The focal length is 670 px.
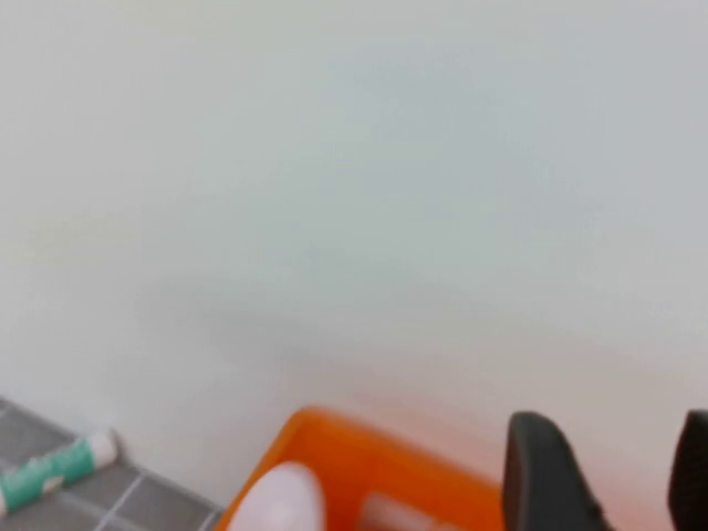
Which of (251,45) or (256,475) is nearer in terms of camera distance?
(251,45)

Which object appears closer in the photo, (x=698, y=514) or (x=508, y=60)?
(x=698, y=514)

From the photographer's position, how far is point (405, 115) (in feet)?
0.75

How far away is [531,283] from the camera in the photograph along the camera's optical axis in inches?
9.78

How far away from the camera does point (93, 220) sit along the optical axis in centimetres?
29.8

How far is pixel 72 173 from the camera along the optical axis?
0.943 ft

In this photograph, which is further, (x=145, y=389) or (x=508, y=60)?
(x=145, y=389)

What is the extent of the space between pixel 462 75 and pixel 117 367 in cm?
23.1

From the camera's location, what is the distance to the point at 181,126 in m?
0.26

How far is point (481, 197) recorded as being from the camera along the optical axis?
23.7 cm

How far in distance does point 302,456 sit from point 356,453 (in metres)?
0.02

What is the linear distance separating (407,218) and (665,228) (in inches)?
3.41

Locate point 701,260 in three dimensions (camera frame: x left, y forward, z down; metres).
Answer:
(-0.116, 0.225, -0.006)

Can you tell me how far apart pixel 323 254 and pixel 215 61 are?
0.270 feet

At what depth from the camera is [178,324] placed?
315 millimetres

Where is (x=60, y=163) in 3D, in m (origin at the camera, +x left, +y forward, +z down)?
(0.123, 0.287, -0.050)

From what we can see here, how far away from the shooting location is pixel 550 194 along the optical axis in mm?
229
